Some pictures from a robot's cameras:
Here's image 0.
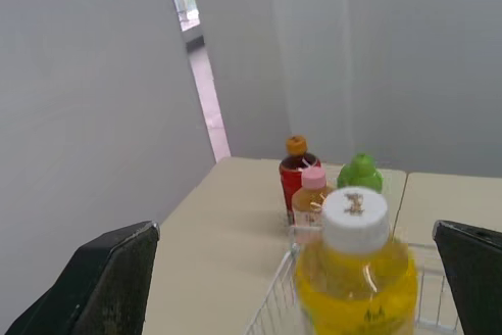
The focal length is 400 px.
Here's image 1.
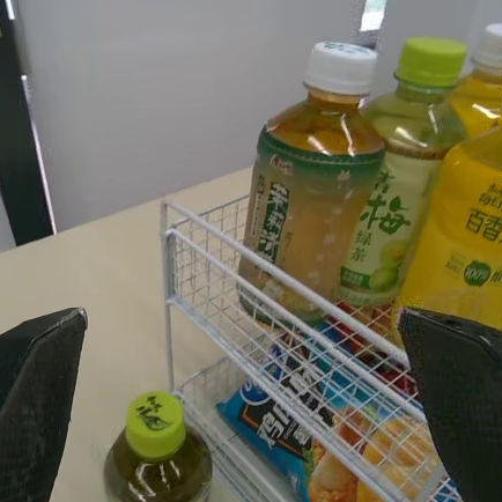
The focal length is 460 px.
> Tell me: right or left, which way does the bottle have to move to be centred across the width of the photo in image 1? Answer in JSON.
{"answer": "right"}
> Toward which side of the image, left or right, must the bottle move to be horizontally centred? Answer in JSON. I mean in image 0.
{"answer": "left"}
